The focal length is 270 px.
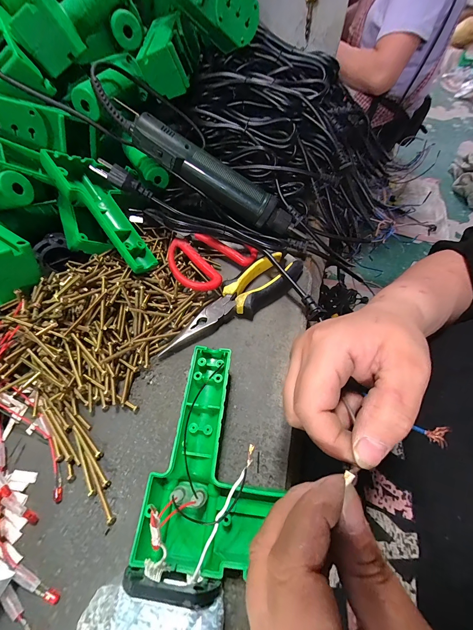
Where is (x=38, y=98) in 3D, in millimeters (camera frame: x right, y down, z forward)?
(-219, -239, 293)

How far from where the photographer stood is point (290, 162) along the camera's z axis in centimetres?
39.1

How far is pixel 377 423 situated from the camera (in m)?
0.129

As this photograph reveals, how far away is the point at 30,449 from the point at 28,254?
17.3 centimetres

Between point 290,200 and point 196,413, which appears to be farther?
point 290,200

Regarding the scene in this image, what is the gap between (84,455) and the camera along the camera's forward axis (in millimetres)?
216

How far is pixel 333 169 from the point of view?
0.384 metres

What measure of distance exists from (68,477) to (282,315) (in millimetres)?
241

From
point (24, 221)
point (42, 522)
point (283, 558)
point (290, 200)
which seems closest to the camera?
point (283, 558)

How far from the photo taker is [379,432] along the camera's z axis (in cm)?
12.9

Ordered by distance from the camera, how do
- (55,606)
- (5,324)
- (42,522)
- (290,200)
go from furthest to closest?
1. (290,200)
2. (5,324)
3. (42,522)
4. (55,606)

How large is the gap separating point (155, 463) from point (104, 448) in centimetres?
4.5

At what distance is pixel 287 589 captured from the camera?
3.59 inches

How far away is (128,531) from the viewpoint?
0.635 feet

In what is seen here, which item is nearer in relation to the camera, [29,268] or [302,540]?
[302,540]

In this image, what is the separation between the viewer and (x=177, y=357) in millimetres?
262

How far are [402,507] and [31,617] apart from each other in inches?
9.62

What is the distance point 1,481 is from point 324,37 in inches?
26.78

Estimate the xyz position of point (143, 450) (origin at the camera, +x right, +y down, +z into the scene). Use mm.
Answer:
(-77, 113, 220)

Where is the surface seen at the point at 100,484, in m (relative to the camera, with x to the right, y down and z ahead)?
(-0.105, 0.131, 0.205)

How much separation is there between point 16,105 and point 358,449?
16.65 inches

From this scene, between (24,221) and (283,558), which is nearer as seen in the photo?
(283,558)

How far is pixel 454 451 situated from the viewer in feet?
0.519
